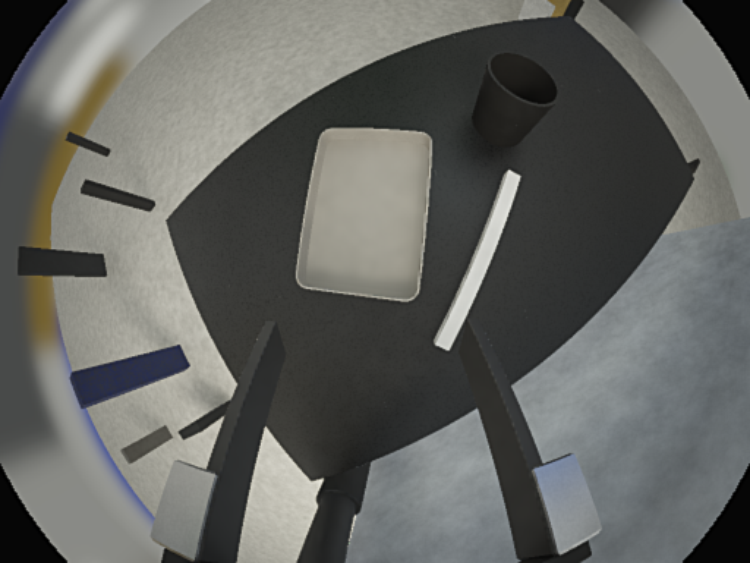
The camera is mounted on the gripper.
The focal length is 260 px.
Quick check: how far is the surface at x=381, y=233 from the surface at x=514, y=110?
26.0 cm
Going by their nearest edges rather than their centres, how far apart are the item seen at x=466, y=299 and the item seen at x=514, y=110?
5.2 cm
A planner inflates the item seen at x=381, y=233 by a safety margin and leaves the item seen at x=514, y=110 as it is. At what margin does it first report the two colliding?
9.2 cm
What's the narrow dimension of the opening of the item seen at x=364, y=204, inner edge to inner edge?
16.6 cm
